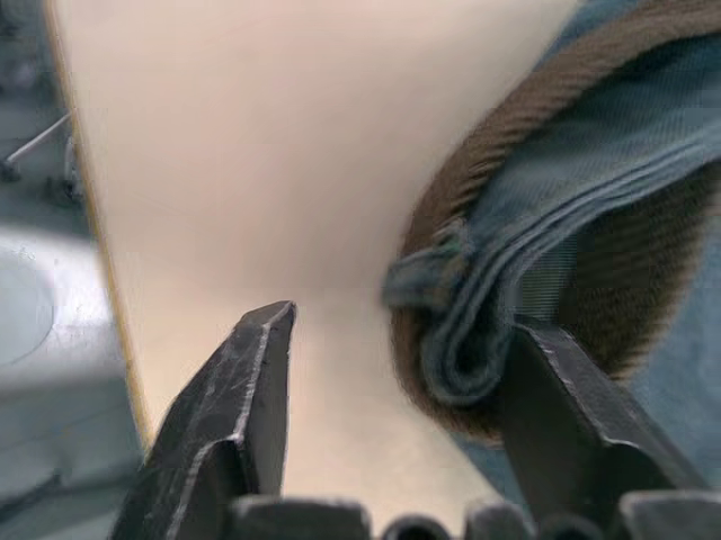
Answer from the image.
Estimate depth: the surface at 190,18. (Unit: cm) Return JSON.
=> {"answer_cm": 11.8}
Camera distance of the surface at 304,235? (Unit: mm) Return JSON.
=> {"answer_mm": 123}
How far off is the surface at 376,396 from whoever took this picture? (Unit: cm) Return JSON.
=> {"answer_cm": 12.3}
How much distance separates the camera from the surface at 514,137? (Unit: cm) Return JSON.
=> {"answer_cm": 9.6}
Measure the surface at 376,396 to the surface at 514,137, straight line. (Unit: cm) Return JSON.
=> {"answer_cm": 7.5}
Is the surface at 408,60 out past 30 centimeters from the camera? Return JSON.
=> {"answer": false}
